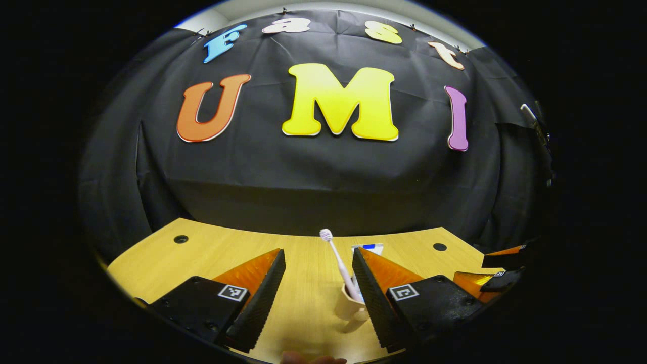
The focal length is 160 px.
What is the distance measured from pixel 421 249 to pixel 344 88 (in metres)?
0.608

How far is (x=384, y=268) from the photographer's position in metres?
0.097

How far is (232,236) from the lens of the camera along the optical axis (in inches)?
16.92

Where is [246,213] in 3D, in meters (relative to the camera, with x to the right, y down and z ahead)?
(-0.244, 0.104, 0.476)

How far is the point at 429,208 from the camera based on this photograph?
1.644 ft

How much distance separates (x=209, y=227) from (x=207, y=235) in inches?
2.39

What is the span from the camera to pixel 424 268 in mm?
309

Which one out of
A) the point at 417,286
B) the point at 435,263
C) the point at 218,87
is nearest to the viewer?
the point at 417,286

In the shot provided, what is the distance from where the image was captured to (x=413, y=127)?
1.393 ft

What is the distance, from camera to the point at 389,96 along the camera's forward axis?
0.402 meters

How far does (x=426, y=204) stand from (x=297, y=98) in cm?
58.5

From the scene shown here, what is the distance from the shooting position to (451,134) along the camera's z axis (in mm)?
421

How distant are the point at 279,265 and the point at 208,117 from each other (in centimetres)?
55.9

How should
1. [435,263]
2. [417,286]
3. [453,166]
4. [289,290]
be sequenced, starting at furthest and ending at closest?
[453,166]
[435,263]
[289,290]
[417,286]

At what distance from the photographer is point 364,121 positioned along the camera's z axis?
1.382 feet

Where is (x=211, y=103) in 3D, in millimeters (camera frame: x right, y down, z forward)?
(-380, -317, 388)

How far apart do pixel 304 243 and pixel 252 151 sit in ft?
1.143

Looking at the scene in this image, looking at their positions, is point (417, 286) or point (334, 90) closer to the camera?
point (417, 286)

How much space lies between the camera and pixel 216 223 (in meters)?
0.477

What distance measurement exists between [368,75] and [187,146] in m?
0.666

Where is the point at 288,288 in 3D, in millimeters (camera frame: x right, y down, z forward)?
(-68, 234, 257)

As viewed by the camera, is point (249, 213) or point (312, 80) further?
point (249, 213)

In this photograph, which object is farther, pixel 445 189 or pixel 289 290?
pixel 445 189
